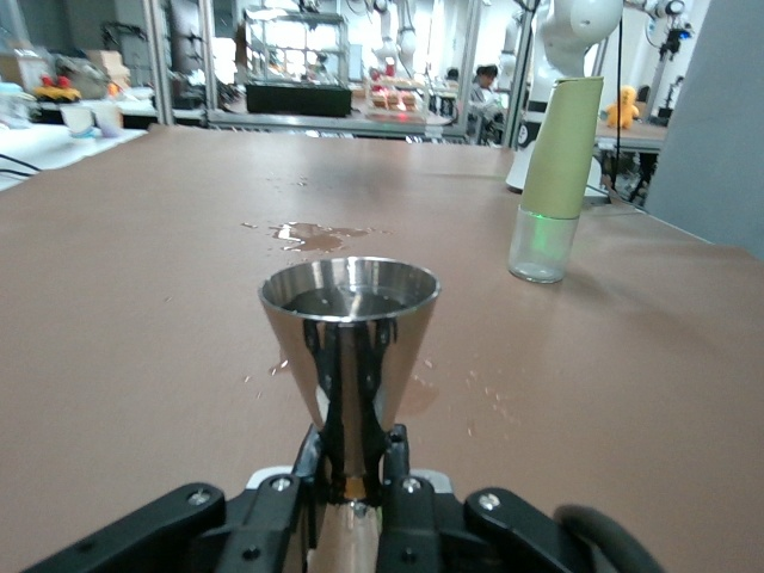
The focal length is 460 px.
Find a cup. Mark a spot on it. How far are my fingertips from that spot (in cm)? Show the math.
Where the fingertips would meet: at (356, 466), depth ≈ 16.4 cm
Cup: at (78, 118), depth ≈ 119.1 cm
Ahead = object depth - fingertip depth = 119.1 - 16.4 = 102.7 cm
Right of the fingertips ≈ -78.9 cm
Down from the fingertips ≈ -51.2 cm
Distance = sqrt(ahead^2 + right^2 + down^2) = sqrt(102.7^2 + (-78.9)^2 + (-51.2)^2) = 139.3 cm
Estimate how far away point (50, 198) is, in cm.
73.9
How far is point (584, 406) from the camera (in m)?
0.360
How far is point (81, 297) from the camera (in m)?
0.457
